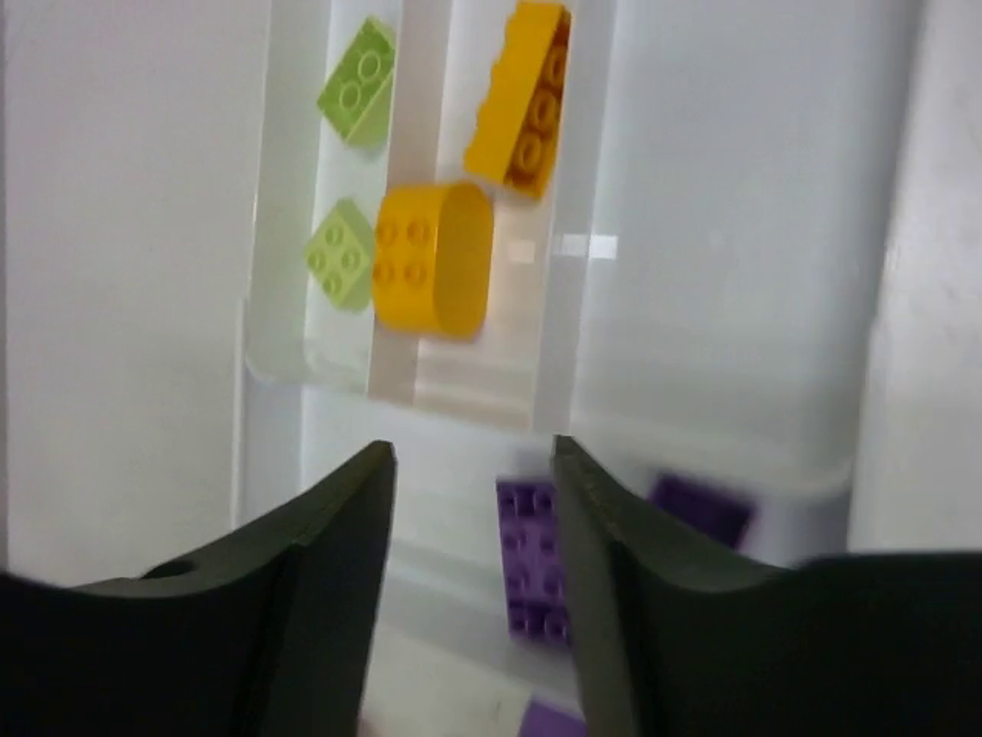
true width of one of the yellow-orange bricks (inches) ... 1.9
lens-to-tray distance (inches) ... 8.1
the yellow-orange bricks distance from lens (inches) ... 8.9
